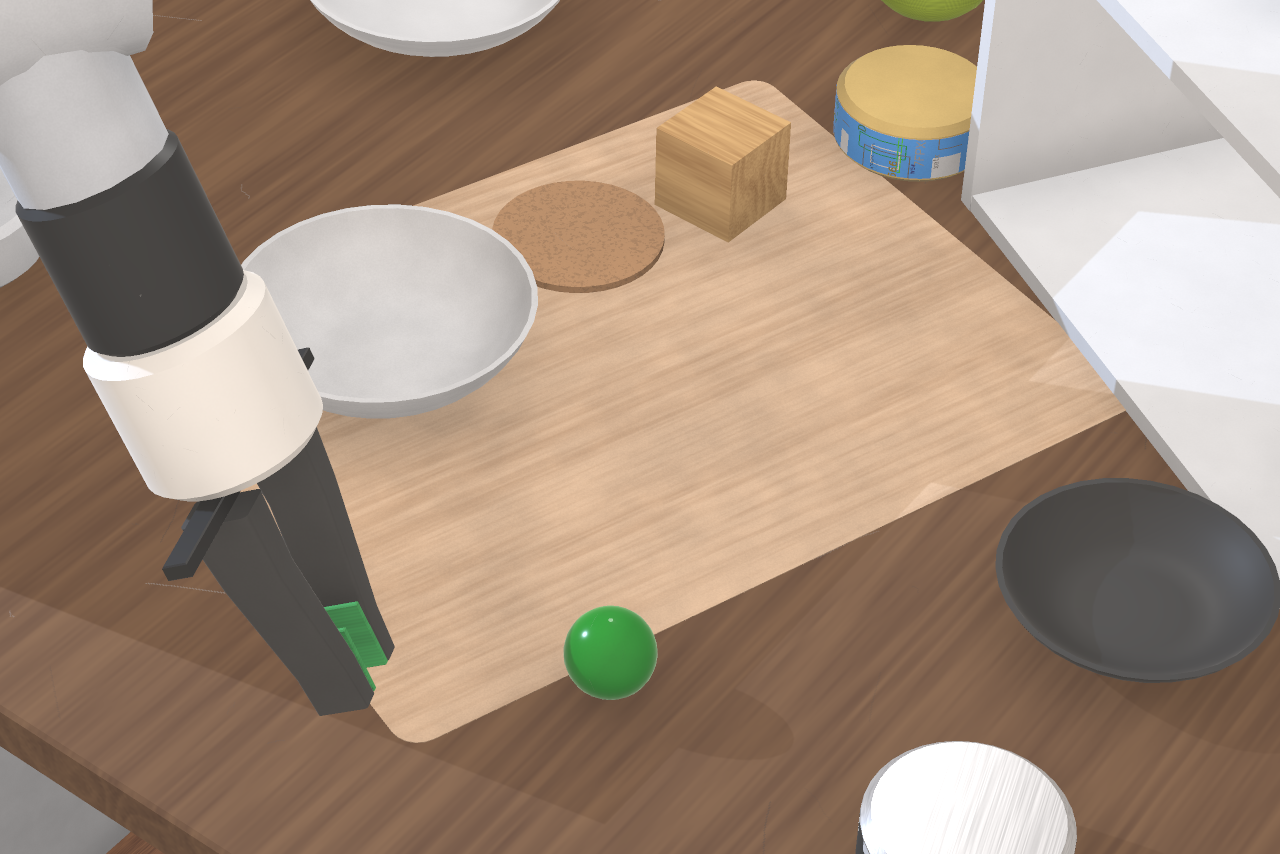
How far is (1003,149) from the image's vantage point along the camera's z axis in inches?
53.43

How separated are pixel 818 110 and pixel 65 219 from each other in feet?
2.189

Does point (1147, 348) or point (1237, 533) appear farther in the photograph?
point (1147, 348)

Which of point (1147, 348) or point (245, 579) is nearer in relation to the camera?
point (245, 579)

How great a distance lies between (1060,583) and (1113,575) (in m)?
0.025

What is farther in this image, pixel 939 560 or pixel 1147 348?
pixel 1147 348

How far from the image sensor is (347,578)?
38.01 inches

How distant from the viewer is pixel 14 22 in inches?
31.84

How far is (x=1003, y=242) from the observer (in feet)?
4.421

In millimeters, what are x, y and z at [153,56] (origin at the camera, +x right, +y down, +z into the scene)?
(-273, -208, 1471)

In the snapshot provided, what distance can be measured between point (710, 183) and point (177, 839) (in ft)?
1.490

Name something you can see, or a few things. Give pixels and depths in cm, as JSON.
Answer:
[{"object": "cube", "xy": [722, 163], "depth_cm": 132.4}, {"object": "coaster", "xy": [583, 235], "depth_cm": 134.9}]

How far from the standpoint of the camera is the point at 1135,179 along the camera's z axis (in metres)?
1.383

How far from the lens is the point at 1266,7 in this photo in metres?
1.173

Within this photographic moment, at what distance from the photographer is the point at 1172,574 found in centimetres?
117.4

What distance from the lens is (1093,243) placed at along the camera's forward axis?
52.82 inches

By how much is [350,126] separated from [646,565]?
37.0cm

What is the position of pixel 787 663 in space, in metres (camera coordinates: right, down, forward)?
(0.064, 0.102, 1.136)
